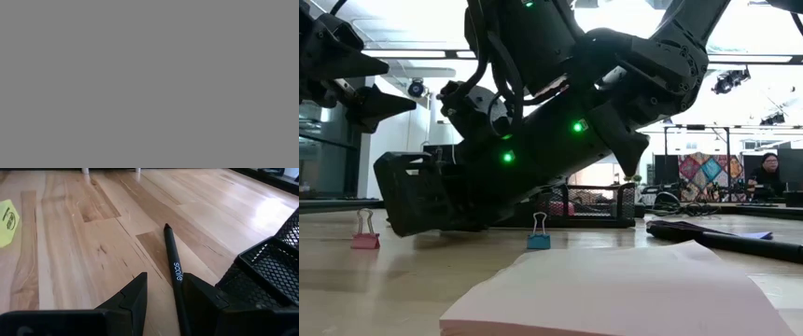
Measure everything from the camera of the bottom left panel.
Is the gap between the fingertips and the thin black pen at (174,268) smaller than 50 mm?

yes

